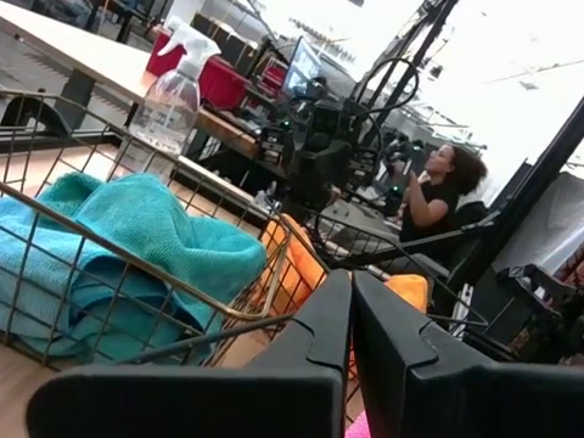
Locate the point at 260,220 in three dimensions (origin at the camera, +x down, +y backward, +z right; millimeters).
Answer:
(4, -776, -59)

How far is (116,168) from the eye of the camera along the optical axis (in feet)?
1.994

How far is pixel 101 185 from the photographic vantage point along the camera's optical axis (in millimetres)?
344

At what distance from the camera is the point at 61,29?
177.2 cm

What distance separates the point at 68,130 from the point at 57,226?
40.8 cm

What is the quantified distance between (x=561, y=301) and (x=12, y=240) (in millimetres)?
833

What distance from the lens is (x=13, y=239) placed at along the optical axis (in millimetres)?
276

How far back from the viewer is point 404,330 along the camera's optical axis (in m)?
0.069

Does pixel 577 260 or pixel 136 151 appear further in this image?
pixel 577 260

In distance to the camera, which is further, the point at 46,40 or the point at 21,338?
the point at 46,40

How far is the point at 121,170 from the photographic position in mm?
605

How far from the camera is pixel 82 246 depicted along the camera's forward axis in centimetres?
23.6

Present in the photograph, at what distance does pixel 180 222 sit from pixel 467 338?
2.239 feet

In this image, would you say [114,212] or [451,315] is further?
[451,315]

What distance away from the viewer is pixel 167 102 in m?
0.578

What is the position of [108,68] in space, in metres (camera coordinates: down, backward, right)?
(-0.578, -1.560, -0.702)

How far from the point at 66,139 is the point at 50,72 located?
11.998 ft

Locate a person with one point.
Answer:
(434,181)
